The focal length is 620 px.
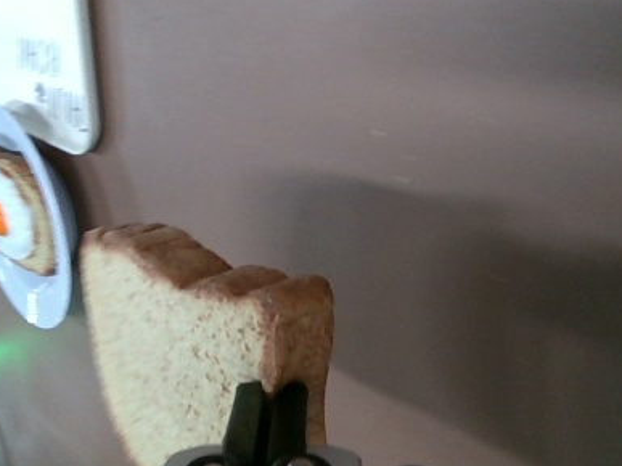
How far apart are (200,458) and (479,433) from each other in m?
0.208

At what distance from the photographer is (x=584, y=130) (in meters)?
0.224

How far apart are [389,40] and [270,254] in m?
0.153

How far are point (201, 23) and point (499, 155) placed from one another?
0.200 metres

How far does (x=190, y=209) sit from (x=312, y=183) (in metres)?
0.122

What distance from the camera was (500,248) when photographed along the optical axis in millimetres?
262

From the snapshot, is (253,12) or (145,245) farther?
(253,12)

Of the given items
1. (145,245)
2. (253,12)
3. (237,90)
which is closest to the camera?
(145,245)

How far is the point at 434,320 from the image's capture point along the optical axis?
298 millimetres

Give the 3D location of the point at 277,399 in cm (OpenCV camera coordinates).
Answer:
(-0.8, 4.0, 15.2)

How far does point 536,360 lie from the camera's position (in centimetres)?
26.6

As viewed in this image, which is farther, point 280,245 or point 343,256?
point 280,245

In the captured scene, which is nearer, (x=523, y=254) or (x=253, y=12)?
(x=523, y=254)

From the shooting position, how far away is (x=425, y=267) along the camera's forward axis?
29.3 centimetres

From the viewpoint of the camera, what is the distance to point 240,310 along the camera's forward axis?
0.159 m

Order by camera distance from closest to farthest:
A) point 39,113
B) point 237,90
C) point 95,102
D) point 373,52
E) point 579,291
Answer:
point 579,291 → point 373,52 → point 237,90 → point 95,102 → point 39,113

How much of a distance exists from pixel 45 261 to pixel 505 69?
0.456m

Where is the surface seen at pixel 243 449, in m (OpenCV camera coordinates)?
(-0.014, 0.044, 0.130)

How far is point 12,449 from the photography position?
101.2 cm

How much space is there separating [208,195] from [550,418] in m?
0.237

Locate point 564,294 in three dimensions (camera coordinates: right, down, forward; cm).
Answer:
(10.1, 2.4, 24.8)

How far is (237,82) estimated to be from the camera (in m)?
0.351

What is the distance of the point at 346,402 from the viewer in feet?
1.180
